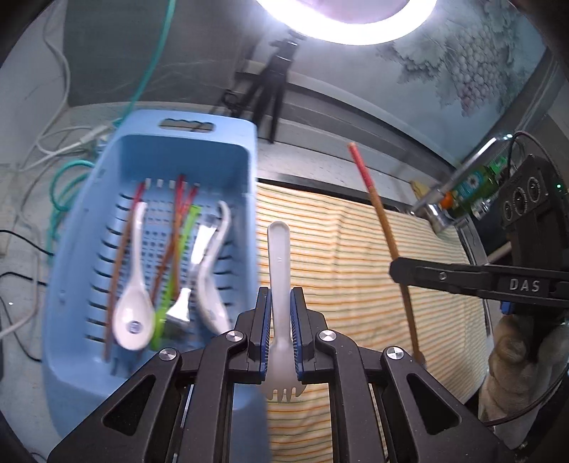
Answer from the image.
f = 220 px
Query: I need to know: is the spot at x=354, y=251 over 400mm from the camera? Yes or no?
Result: No
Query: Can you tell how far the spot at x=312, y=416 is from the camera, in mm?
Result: Roughly 154mm
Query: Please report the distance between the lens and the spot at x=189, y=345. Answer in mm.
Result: Roughly 183mm
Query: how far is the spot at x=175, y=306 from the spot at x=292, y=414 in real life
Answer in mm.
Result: Roughly 153mm
